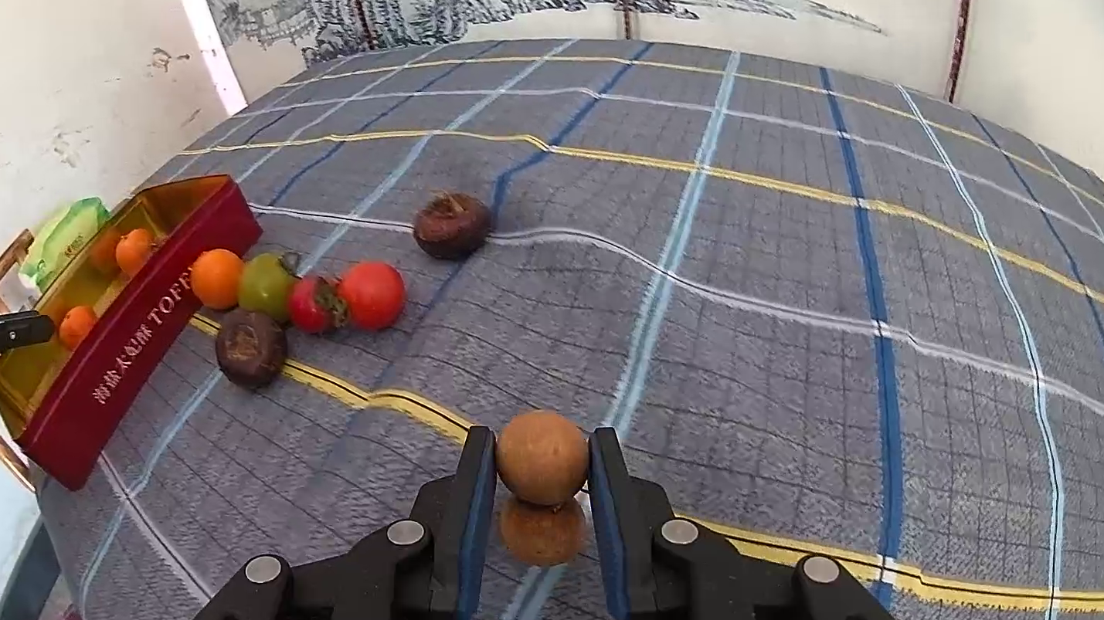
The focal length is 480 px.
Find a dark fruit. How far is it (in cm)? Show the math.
Position in the image: (456, 222)
Endpoints: (424, 250), (481, 202)
Span in the image = √((481 - 424)² + (250 - 202)²) = 75 px
Real span ≈ 3.8 cm
Depth = focal length × real span / span in the image = 480 × 3.8 / 75 = 24.3 cm
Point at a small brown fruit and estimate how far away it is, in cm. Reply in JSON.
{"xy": [541, 536], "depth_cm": 10.9}
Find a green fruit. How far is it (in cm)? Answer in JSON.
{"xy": [266, 282], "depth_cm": 21.0}
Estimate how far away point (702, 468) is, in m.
0.147
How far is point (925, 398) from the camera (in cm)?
14.8
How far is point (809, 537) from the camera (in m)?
0.121
